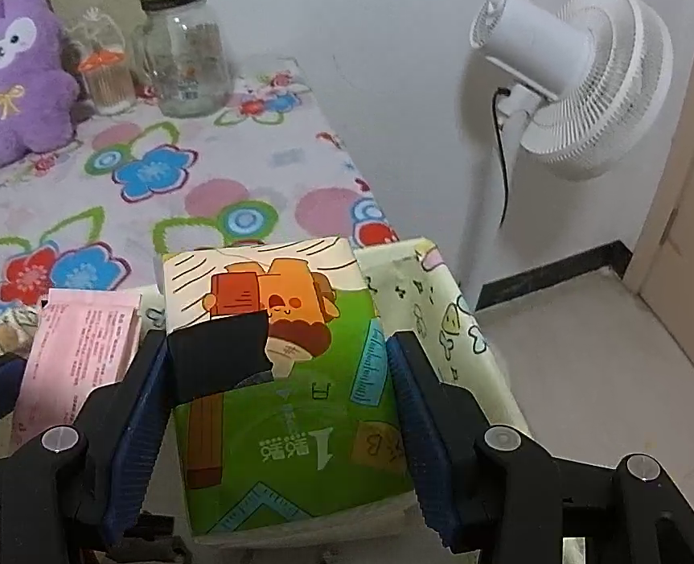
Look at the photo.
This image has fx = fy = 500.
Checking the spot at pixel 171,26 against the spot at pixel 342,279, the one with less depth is the spot at pixel 342,279.
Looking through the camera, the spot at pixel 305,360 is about 4.3 inches away.
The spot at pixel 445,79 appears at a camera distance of 28.9 inches.
